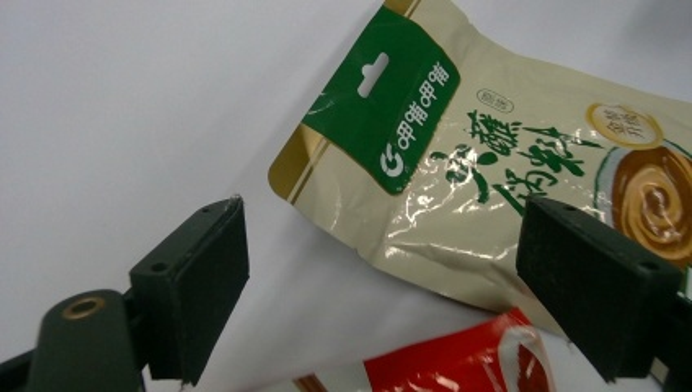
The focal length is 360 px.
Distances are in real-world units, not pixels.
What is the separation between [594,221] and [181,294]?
0.284 ft

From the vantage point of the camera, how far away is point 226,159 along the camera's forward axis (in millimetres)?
159

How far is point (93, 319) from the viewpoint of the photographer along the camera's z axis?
0.057m

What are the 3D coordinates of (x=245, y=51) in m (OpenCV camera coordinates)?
(-0.052, -0.074, 0.181)

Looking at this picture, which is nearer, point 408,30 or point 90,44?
point 408,30

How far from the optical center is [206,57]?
0.181 metres

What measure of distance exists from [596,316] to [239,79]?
0.552 feet

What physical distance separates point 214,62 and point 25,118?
0.094 metres

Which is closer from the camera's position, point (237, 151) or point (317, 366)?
point (317, 366)

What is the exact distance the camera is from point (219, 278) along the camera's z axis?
7.9 cm

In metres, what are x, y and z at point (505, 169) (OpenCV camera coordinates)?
(0.064, -0.011, 0.143)

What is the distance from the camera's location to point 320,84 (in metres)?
0.172

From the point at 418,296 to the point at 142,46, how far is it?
0.185 m

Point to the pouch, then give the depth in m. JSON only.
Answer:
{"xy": [480, 172], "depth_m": 0.143}

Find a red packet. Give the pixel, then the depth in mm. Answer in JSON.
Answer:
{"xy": [456, 363], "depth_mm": 109}

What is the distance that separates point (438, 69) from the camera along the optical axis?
159 millimetres

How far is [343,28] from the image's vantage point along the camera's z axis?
0.185 meters

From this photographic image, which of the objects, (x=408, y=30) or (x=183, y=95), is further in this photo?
(x=183, y=95)

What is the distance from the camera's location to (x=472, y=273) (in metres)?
0.126
